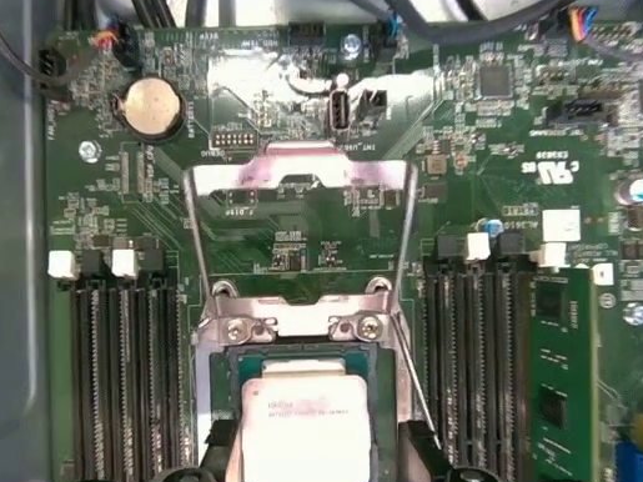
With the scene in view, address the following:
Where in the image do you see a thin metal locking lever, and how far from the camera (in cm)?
(413,377), 17.5 cm

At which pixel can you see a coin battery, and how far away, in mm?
[155, 106], 169 mm

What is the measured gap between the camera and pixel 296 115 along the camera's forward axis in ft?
0.583

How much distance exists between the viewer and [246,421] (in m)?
0.165

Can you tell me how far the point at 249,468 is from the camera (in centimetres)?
16.4

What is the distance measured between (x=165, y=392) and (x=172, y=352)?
0.014 m

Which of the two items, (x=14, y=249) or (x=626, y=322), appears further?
(x=626, y=322)

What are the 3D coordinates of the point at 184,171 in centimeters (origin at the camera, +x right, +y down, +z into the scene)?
(-4.9, -2.5, 17.5)

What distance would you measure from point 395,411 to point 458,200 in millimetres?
78

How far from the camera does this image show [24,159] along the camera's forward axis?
0.534ft

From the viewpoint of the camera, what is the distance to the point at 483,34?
17.4 cm

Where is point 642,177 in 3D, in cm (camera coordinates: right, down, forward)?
(11.6, -2.3, 18.4)

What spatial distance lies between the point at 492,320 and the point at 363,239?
0.053 metres

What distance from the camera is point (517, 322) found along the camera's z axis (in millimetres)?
175

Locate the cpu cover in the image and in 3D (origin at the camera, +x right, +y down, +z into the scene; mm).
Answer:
[299, 167], at (-8, -26, 177)

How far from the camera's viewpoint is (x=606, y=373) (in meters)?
0.181

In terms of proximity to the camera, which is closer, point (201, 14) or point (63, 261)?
point (63, 261)

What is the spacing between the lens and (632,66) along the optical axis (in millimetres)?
185

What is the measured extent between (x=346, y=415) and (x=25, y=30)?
0.563 feet
